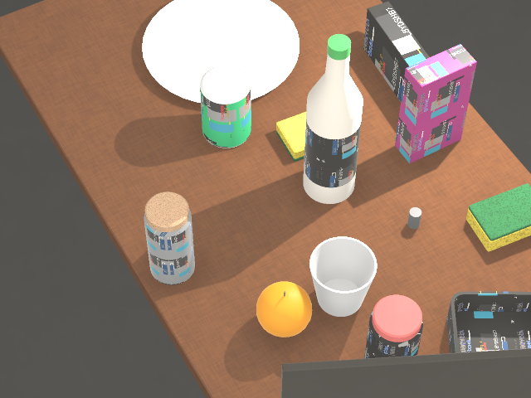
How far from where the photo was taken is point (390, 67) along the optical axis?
6.413 ft

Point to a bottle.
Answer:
[333, 128]

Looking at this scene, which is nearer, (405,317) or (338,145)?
(405,317)

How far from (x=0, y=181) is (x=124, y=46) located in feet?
2.654

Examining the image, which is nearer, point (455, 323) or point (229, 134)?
point (455, 323)

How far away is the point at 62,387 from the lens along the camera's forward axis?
2445 mm

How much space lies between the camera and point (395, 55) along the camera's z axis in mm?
1921

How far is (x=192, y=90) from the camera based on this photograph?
1961 millimetres

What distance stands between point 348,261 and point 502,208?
24.2 cm

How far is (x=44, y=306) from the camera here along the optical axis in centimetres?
255.2

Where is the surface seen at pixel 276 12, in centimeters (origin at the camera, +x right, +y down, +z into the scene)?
(1.8, -30.1, 205.7)

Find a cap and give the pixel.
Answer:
(414, 218)

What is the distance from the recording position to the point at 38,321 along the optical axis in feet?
8.305

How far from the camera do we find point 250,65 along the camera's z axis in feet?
6.575

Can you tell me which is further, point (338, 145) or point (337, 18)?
point (337, 18)

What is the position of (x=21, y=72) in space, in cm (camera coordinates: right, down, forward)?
(-38.3, -19.8, 199.8)

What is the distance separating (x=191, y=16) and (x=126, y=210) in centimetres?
38.7

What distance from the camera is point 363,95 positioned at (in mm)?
1973

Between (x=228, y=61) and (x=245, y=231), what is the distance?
1.062ft
